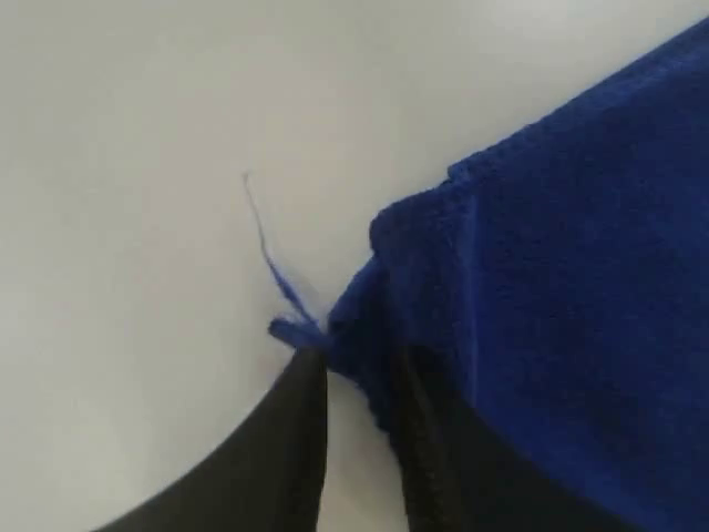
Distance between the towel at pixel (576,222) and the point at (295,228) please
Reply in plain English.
Somewhere around 3.1 inches.

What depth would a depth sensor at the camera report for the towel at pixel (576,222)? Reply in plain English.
Roughly 5.8 inches.

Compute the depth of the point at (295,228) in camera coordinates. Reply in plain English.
The depth is 6.3 inches.

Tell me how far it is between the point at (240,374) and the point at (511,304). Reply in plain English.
Best guess: 3.0 inches.

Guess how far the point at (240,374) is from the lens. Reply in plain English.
Approximately 6.0 inches.

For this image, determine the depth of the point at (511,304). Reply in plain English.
The point at (511,304) sits about 5.7 inches away.

